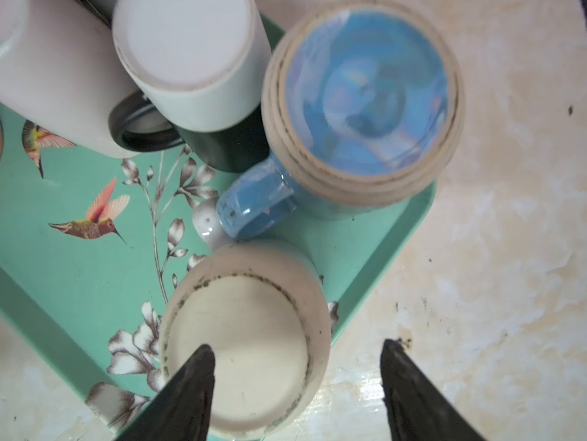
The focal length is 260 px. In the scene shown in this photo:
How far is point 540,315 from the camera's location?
0.671ft

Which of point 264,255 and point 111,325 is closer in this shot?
point 264,255

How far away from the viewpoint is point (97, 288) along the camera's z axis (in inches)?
8.66

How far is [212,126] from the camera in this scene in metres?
0.142

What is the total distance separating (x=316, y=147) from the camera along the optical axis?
9.9cm

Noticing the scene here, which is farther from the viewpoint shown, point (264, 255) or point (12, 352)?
point (12, 352)

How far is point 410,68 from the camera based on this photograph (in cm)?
9.9

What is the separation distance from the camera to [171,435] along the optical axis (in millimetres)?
67

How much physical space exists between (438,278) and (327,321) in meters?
0.127

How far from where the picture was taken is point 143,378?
0.708 feet

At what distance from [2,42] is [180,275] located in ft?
0.528

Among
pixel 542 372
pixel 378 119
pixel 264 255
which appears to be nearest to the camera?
pixel 378 119

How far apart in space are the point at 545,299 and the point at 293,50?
256mm

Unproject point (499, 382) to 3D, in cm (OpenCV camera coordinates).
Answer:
(16.0, 11.7, 20.5)

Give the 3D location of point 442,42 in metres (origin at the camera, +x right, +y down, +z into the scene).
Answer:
(0.061, -0.068, 0.102)

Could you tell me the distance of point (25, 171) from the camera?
226 mm

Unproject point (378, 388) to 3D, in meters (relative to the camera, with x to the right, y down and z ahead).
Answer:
(0.067, 0.123, 0.208)

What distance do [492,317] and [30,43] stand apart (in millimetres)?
334

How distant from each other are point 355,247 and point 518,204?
137 mm

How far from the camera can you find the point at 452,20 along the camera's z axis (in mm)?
216

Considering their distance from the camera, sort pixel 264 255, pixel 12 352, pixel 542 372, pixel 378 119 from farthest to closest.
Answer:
pixel 12 352 → pixel 542 372 → pixel 264 255 → pixel 378 119

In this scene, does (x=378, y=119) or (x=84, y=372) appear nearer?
(x=378, y=119)

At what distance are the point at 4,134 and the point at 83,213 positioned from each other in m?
0.103
